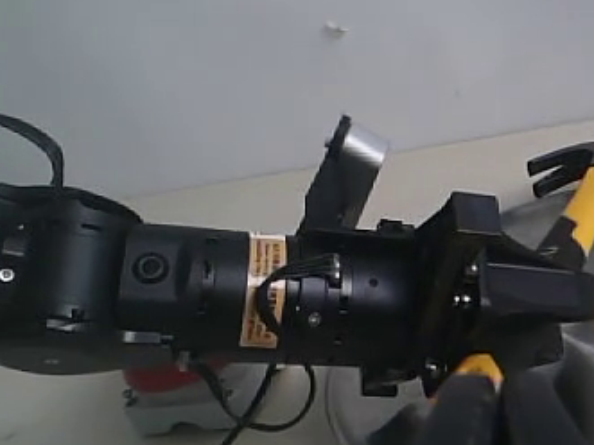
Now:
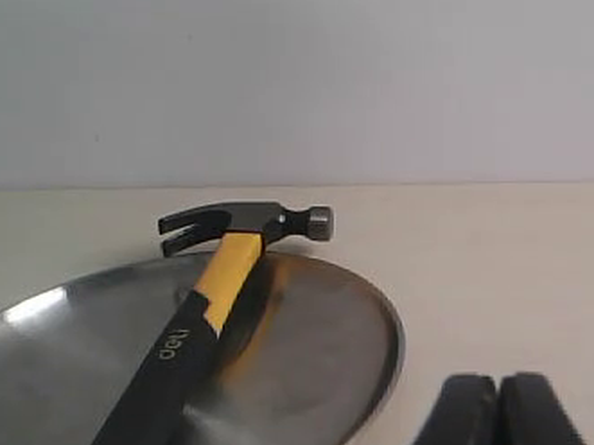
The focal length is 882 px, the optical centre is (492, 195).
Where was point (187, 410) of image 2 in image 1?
[583, 346]
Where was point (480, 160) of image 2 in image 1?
out of view
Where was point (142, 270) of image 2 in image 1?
[520, 213]
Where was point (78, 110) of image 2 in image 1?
[438, 70]
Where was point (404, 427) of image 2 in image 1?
out of view
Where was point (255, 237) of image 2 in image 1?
out of view
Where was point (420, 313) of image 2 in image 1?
out of view
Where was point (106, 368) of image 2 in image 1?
hidden
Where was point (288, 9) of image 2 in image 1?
out of view
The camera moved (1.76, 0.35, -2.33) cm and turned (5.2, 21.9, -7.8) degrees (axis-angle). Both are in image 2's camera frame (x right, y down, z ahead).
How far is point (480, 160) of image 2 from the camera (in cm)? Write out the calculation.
In image 1: out of view, so can't triangulate
Estimated depth ~ 72.1 cm
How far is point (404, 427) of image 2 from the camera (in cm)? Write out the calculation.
In image 1: out of view, so can't triangulate
Estimated depth ~ 44.7 cm
